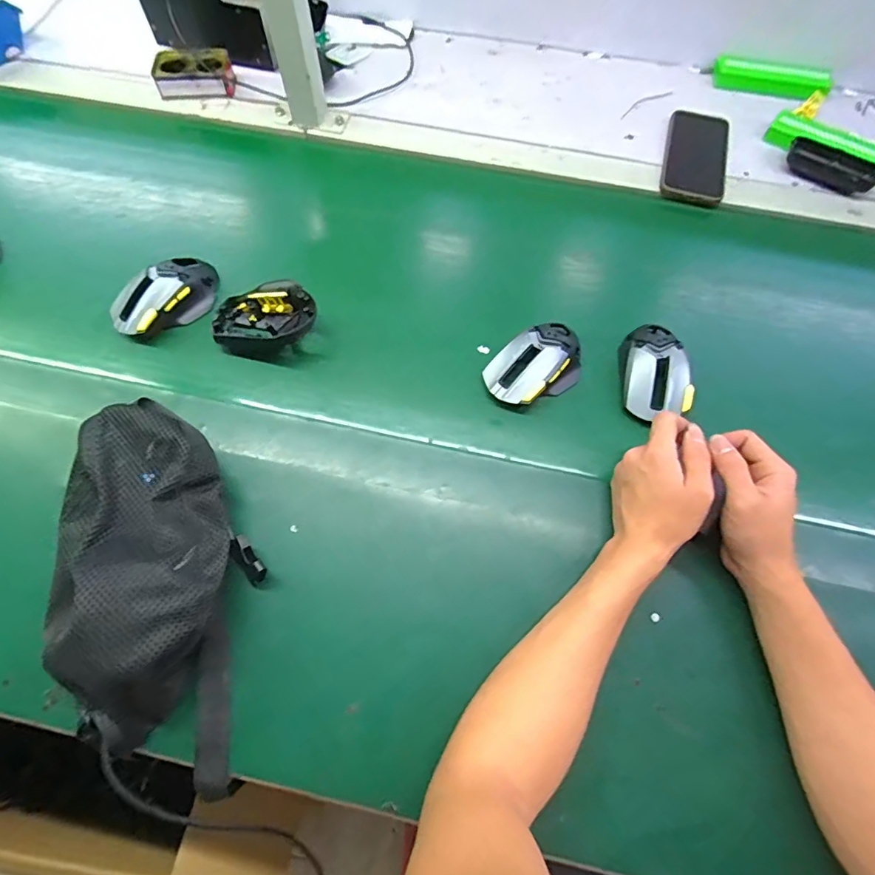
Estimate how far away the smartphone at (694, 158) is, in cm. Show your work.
Edges: (702, 114), (689, 203)
True size across the view ~ 12.0 cm
Size in the image = sqrt((702 - 689)**2 + (203 - 114)**2) = 90 px
Focal length ~ 500 px
Distance = focal length * true size / size in the image = 500 * 12.0 / 90 = 66.7 cm
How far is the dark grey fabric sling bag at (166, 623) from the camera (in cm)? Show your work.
Edges: (172, 411), (116, 757)
True size across the view ~ 29.2 cm
Size in the image = sqrt((172 - 116)**2 + (757 - 411)**2) = 351 px
Distance = focal length * true size / size in the image = 500 * 29.2 / 351 = 41.6 cm
